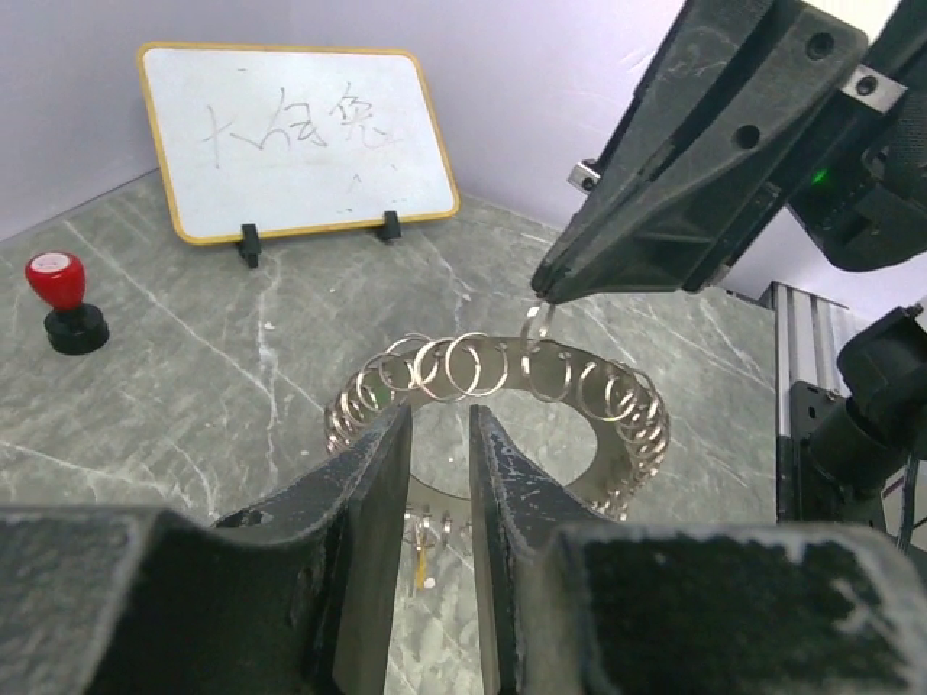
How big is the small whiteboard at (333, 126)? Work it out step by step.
Real span ~ 29.6 cm
Edge pixels: (156, 146), (433, 115)
Apparent span = sqrt((433 - 156)**2 + (146 - 115)**2) = 279 px
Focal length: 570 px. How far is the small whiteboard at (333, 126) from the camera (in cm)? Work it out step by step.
Distance from the camera = focal length * real span / apparent span = 570 * 29.6 / 279 = 60.5 cm
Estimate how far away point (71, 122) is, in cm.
55.7
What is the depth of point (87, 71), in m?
0.550
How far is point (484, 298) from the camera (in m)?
0.583
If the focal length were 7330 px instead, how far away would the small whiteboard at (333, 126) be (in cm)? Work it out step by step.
Distance from the camera = focal length * real span / apparent span = 7330 * 29.6 / 279 = 777.7 cm
